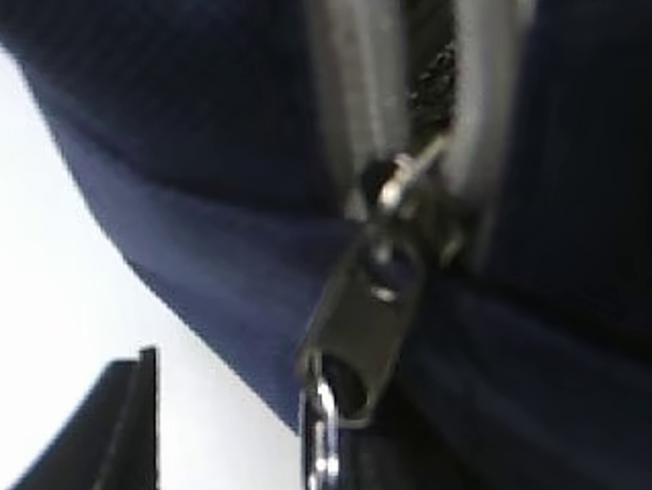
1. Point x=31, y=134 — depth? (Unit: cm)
The camera is 21.5 centimeters from point x=31, y=134.
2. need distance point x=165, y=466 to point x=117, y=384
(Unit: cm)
Roughly 7.6 centimeters in a straight line.
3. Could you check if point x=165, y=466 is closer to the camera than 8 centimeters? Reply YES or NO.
NO
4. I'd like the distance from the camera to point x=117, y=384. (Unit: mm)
It's 104 millimeters away.
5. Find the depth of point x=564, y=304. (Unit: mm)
Close to 76 millimeters.
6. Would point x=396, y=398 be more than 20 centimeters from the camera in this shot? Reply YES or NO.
NO
